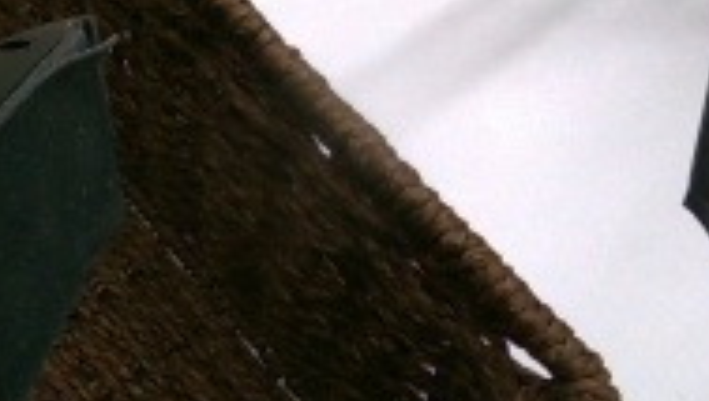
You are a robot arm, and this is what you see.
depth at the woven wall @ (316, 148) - 15 cm
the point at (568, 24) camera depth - 33 cm
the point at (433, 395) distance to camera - 16 cm
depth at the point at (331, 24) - 31 cm
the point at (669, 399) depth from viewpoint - 26 cm
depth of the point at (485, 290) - 13 cm
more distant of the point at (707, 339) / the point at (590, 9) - the point at (590, 9)
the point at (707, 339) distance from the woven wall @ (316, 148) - 18 cm
